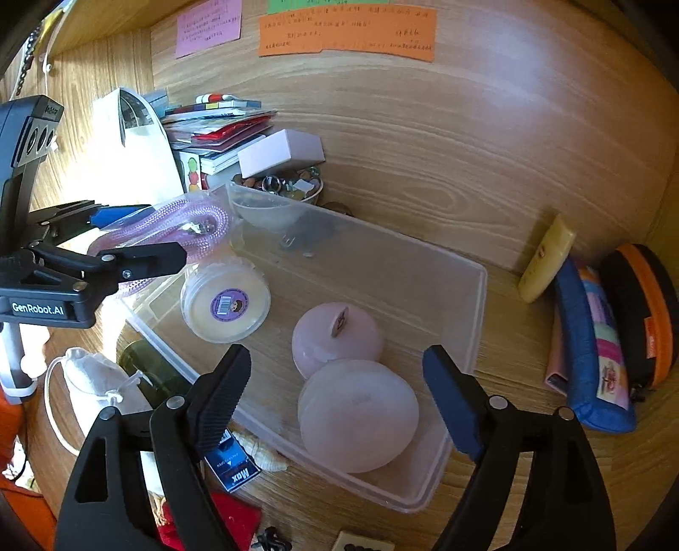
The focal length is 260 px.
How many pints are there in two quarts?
Four pints
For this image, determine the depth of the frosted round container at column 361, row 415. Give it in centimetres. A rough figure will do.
12 centimeters
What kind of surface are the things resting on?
A wooden surface
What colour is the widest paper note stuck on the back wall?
The widest note is orange.
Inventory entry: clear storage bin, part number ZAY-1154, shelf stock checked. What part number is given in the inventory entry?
ZAY-1154
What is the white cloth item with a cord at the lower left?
A drawstring pouch
